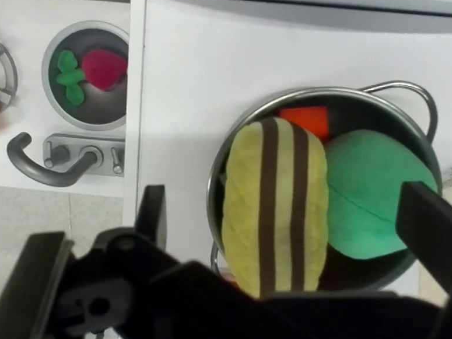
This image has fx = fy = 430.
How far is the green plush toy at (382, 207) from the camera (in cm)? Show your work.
True size ≈ 6.1 cm
Edge pixels: (380, 133), (384, 255)
Size in the image = √((384 − 380)² + (255 − 133)²) = 122 px
Distance = focal length × true size / size in the image = 430 × 6.1 / 122 = 21.5 cm
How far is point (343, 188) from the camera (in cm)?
20.2
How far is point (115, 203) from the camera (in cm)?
120.2
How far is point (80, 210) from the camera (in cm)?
121.3
